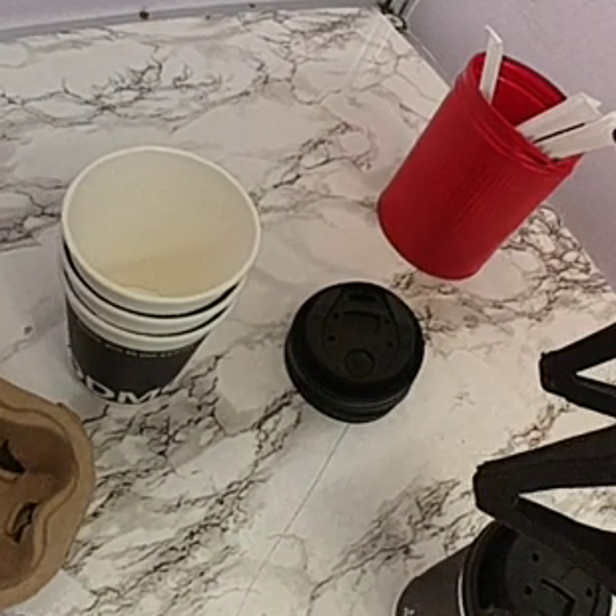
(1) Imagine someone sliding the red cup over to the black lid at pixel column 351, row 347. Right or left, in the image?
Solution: Left.
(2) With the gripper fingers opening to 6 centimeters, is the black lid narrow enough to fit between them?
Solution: No.
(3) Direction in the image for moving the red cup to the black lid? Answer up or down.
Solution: Down.
